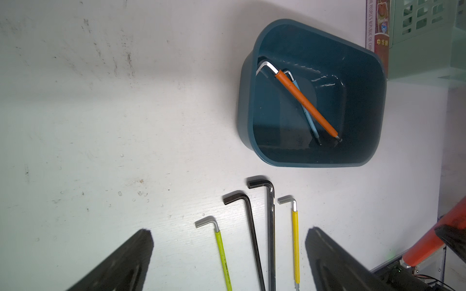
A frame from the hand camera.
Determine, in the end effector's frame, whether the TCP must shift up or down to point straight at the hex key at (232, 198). It's down.
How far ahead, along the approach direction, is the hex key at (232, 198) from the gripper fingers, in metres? The hex key at (232, 198): 0.126 m.
